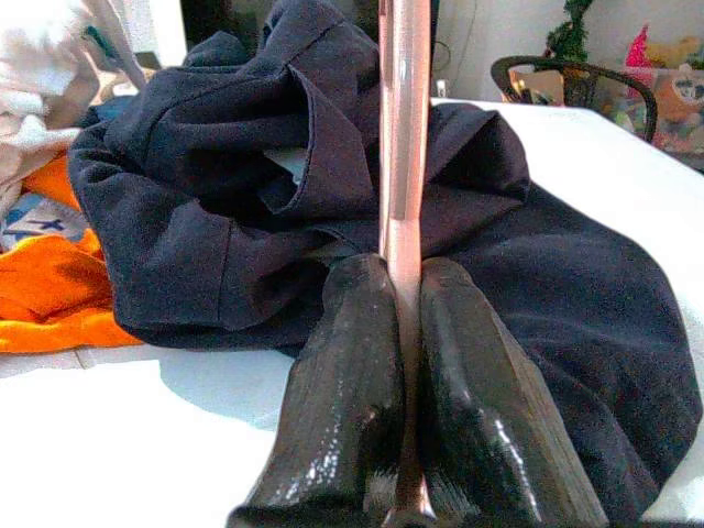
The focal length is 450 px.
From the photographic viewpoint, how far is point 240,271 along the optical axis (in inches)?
6.04

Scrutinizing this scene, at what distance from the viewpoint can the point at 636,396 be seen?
0.145 metres

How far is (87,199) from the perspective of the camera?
16.1 centimetres

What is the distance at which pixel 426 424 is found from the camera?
0.069 metres

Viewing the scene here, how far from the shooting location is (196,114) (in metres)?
0.167

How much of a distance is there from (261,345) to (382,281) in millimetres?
107

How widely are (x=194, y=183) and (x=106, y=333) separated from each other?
0.071 m

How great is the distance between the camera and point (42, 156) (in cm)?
23.7

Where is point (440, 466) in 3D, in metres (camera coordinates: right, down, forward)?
(0.013, 0.030, 0.064)

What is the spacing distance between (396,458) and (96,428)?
0.430ft

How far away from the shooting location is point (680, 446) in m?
0.145

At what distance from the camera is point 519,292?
7.14 inches

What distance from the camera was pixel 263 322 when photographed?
0.175 meters

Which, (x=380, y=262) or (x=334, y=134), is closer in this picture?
(x=380, y=262)

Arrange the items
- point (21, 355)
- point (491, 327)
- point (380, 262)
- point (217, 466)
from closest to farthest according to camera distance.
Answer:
point (491, 327)
point (380, 262)
point (217, 466)
point (21, 355)

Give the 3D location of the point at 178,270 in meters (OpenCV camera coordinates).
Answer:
(-0.059, 0.004, 0.153)

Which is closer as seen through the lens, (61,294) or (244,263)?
(244,263)

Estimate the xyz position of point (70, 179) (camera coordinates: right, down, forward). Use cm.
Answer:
(-10.5, -3.0, 16.8)

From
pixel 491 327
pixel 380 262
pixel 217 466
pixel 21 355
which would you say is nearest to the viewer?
pixel 491 327

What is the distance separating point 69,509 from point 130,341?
2.64 inches

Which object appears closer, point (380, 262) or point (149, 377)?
point (380, 262)

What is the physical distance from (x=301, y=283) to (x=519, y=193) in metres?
0.139

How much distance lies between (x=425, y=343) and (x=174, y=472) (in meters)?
0.109
